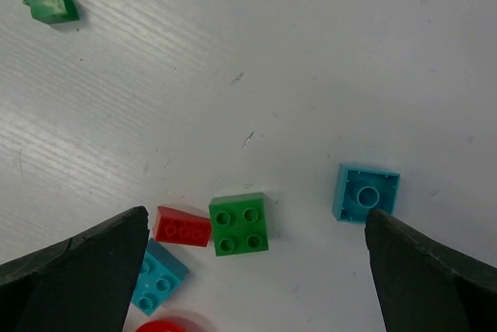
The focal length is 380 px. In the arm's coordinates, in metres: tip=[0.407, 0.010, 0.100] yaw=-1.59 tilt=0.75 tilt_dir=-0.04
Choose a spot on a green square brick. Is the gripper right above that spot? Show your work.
Green square brick: at (238, 215)
Where the gripper would land: (258, 181)
Offset right in the image ≈ -0.012 m
Offset up in the image ≈ -0.017 m
Image right, in the arm's axes = (cos(yaw), sin(yaw)) = (cos(-1.59), sin(-1.59)) = (-0.019, -1.000)
Image up, in the arm's axes = (-sin(yaw), cos(yaw)) = (1.000, -0.019)
Move = offset right · image right + offset up · image up = -0.012 · (-0.019, -1.000) + (-0.017) · (1.000, -0.019) = (-0.017, 0.012) m
Goal = tip + move = (0.407, 0.010) + (-0.017, 0.012) = (0.390, 0.022) m
Distance to move = √((-0.017)² + 0.012²) = 0.021 m
Lined up (within 0.02 m)? 0.021 ≥ 0.02, so no
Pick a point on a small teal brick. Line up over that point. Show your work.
Small teal brick: at (162, 273)
Where the gripper would land: (258, 181)
Offset right in the image ≈ -0.056 m
Offset up in the image ≈ -0.052 m
Image right, in the arm's axes = (cos(yaw), sin(yaw)) = (cos(-1.59), sin(-1.59)) = (-0.019, -1.000)
Image up, in the arm's axes = (-sin(yaw), cos(yaw)) = (1.000, -0.019)
Move = offset right · image right + offset up · image up = -0.056 · (-0.019, -1.000) + (-0.052) · (1.000, -0.019) = (-0.051, 0.057) m
Goal = tip + move = (0.407, 0.010) + (-0.051, 0.057) = (0.356, 0.067) m
Distance to move = √((-0.051)² + 0.057²) = 0.076 m
Lined up before moving (within 0.02 m)? 0.076 ≥ 0.02, so no
